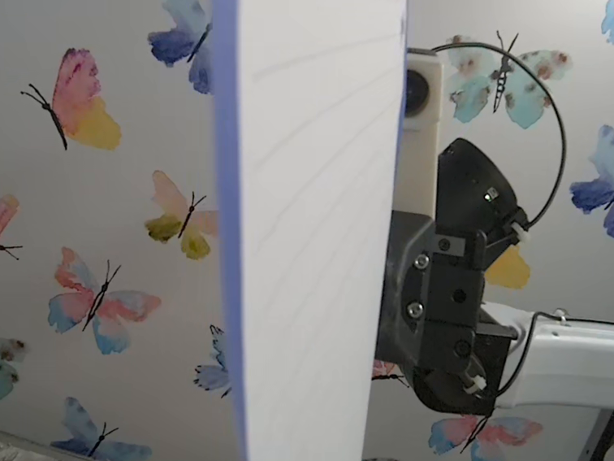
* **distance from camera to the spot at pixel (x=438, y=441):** 0.81 meters
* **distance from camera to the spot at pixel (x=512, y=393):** 0.36 meters
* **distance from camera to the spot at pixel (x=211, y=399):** 0.77 meters
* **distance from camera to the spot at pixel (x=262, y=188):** 0.07 meters
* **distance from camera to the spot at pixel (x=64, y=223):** 0.69 meters
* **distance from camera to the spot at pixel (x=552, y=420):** 0.81 meters
